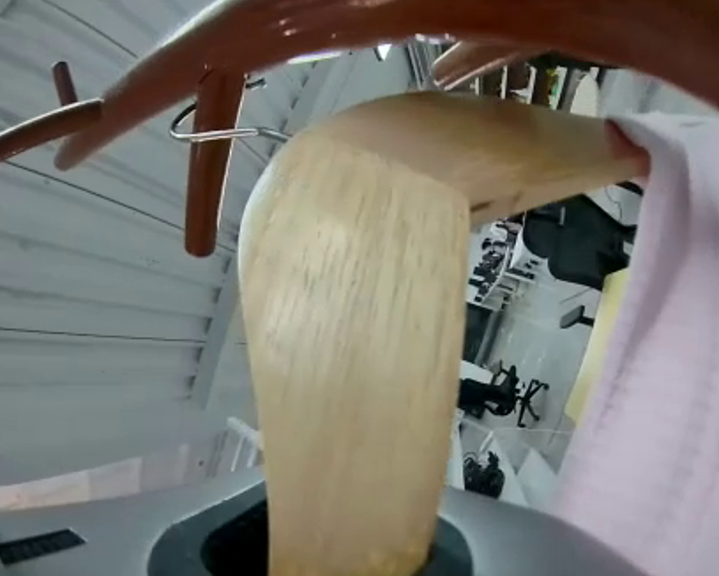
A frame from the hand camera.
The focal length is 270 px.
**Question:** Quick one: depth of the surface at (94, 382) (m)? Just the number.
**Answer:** 1.019

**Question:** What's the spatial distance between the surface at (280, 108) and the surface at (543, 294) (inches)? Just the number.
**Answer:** 176.6

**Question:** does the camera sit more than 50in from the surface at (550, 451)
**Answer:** Yes.

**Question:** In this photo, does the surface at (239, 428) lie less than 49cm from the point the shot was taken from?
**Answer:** No.

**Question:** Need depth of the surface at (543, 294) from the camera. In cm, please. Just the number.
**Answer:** 409.2

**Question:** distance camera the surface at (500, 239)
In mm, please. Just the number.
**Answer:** 5184

